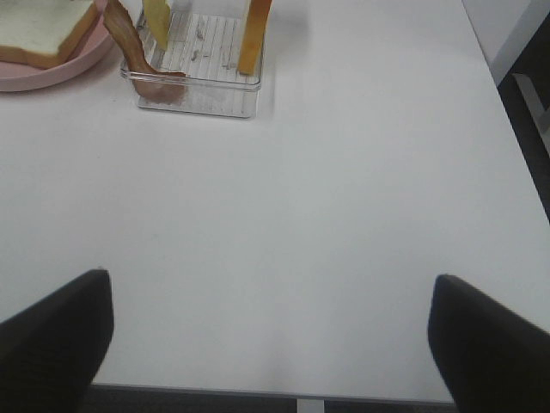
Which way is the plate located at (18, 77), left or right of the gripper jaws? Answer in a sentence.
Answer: Relative to the end effector, the plate located at (18, 77) falls on the left.
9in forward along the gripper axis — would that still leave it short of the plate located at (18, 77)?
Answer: Yes
